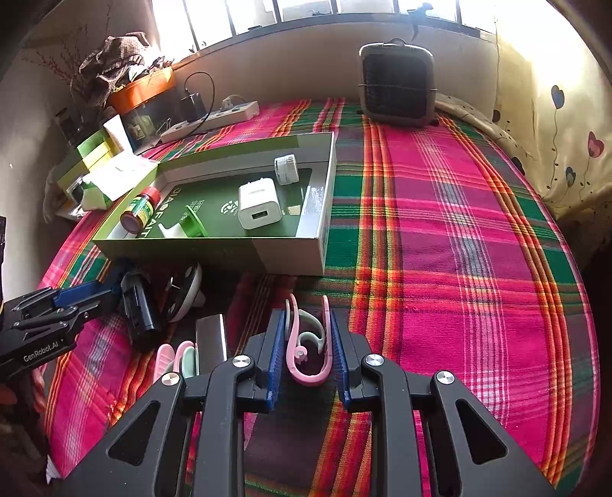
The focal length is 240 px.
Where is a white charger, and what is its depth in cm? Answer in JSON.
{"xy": [258, 200], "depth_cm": 17.6}
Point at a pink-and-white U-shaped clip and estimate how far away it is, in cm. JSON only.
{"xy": [296, 353], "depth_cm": 10.7}
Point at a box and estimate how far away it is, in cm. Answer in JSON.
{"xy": [292, 246], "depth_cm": 13.0}
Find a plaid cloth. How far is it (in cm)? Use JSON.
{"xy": [449, 263], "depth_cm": 13.9}
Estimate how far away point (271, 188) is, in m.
0.186
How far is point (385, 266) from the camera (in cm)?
14.7
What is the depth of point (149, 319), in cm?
12.8
